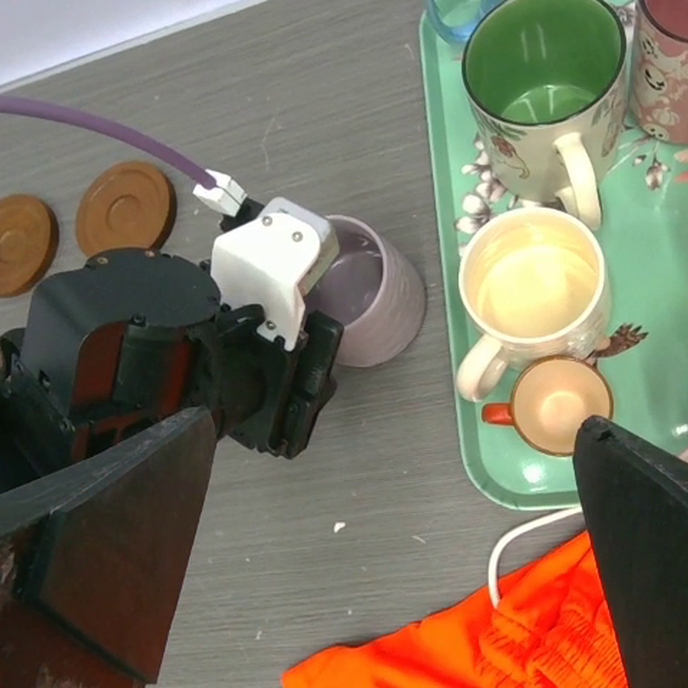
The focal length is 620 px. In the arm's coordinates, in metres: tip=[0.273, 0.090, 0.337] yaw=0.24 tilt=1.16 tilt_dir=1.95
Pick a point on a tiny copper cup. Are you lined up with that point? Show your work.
Tiny copper cup: pixel (559, 393)
Going straight down, the gripper lands at: (528, 486)
Offset right in the picture: about 0.028 m
Offset up in the picture: about 0.057 m
Picture right, in the arm's axes = (cos(yaw), sin(yaw)) = (cos(0.24), sin(0.24)) = (0.971, 0.238)
Picture up, in the arm's axes = (-sin(yaw), cos(yaw)) = (-0.238, 0.971)
Move = offset right * picture right + offset up * picture up = 0.028 * (0.971, 0.238) + 0.057 * (-0.238, 0.971) = (0.014, 0.062) m
Goal = tip + move = (0.273, 0.090) + (0.014, 0.062) = (0.287, 0.152) m
Distance to move = sqrt(0.014^2 + 0.062^2) = 0.064 m
Lined up (within 0.02 m)? 0.064 >= 0.02, so no
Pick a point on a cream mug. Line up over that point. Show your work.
Cream mug: pixel (533, 278)
Going straight down, the gripper lands at: (528, 486)
Offset right in the picture: about 0.013 m
Offset up in the picture: about 0.153 m
Picture right, in the arm's axes = (cos(yaw), sin(yaw)) = (cos(0.24), sin(0.24)) = (0.971, 0.238)
Picture up, in the arm's axes = (-sin(yaw), cos(yaw)) = (-0.238, 0.971)
Move = offset right * picture right + offset up * picture up = 0.013 * (0.971, 0.238) + 0.153 * (-0.238, 0.971) = (-0.024, 0.152) m
Goal = tip + move = (0.273, 0.090) + (-0.024, 0.152) = (0.249, 0.242) m
Distance to move = sqrt((-0.024)^2 + 0.152^2) = 0.154 m
Already lined up (within 0.02 m)? 0.154 >= 0.02, so no
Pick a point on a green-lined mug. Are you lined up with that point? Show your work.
Green-lined mug: pixel (542, 68)
Going straight down, the gripper lands at: (528, 486)
Offset right in the picture: about 0.032 m
Offset up in the picture: about 0.301 m
Picture right, in the arm's axes = (cos(yaw), sin(yaw)) = (cos(0.24), sin(0.24)) = (0.971, 0.238)
Picture up, in the arm's axes = (-sin(yaw), cos(yaw)) = (-0.238, 0.971)
Move = offset right * picture right + offset up * picture up = 0.032 * (0.971, 0.238) + 0.301 * (-0.238, 0.971) = (-0.041, 0.300) m
Goal = tip + move = (0.273, 0.090) + (-0.041, 0.300) = (0.232, 0.390) m
Distance to move = sqrt((-0.041)^2 + 0.300^2) = 0.303 m
Lined up (within 0.02 m)? 0.303 >= 0.02, so no
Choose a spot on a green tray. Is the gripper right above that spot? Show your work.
Green tray: pixel (661, 208)
Going straight down, the gripper lands at: (528, 486)
Offset right in the picture: about 0.109 m
Offset up in the picture: about 0.200 m
Picture right, in the arm's axes = (cos(yaw), sin(yaw)) = (cos(0.24), sin(0.24)) = (0.971, 0.238)
Picture up, in the arm's axes = (-sin(yaw), cos(yaw)) = (-0.238, 0.971)
Move = offset right * picture right + offset up * picture up = 0.109 * (0.971, 0.238) + 0.200 * (-0.238, 0.971) = (0.058, 0.220) m
Goal = tip + move = (0.273, 0.090) + (0.058, 0.220) = (0.331, 0.310) m
Distance to move = sqrt(0.058^2 + 0.220^2) = 0.228 m
Lined up (within 0.02 m)? 0.228 >= 0.02, so no
